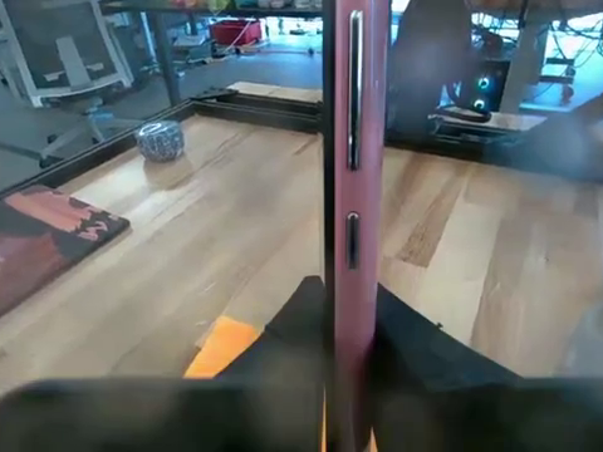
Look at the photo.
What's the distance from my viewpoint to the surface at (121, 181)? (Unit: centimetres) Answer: 53.7 centimetres
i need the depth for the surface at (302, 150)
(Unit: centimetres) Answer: 59.9 centimetres
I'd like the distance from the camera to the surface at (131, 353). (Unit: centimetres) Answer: 30.4 centimetres
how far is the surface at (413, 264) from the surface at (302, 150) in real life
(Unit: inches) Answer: 11.3 inches
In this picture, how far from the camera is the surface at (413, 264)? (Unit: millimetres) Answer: 376 millimetres
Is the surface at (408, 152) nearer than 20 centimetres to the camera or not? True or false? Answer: false
